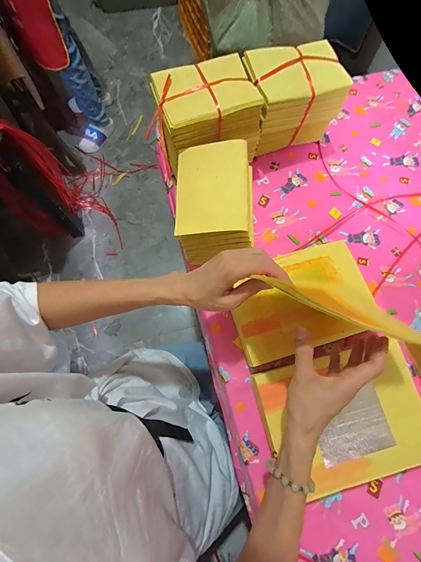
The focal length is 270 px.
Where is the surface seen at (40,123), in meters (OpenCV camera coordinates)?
(-0.913, -0.846, 1.458)

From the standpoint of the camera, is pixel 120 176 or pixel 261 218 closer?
pixel 261 218

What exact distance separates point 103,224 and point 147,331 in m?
0.584

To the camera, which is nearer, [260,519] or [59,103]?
[260,519]

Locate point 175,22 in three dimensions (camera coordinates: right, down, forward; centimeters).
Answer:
(-21.7, -158.8, 166.3)

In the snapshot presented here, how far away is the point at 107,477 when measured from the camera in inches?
9.58

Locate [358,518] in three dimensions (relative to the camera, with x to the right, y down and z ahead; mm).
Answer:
(209, 334, 382)

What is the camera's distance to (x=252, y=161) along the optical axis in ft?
1.818

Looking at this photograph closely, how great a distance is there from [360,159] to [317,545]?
26.48 inches

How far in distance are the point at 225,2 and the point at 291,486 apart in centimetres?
85.7

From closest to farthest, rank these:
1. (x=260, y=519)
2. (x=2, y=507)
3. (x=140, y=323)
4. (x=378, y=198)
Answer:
1. (x=2, y=507)
2. (x=260, y=519)
3. (x=378, y=198)
4. (x=140, y=323)

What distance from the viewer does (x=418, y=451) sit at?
36.4 cm

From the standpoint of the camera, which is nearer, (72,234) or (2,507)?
(2,507)

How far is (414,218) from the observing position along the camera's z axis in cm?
53.4

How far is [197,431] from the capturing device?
0.530 m

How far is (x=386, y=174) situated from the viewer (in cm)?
56.4

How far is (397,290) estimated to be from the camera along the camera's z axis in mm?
490

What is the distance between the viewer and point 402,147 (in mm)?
584

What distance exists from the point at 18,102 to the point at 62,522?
1.702m

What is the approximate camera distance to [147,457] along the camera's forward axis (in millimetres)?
322

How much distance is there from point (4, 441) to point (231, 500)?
19.01 inches

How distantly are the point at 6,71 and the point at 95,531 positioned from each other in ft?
4.298

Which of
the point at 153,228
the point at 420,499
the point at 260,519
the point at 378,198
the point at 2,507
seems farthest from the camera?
the point at 153,228
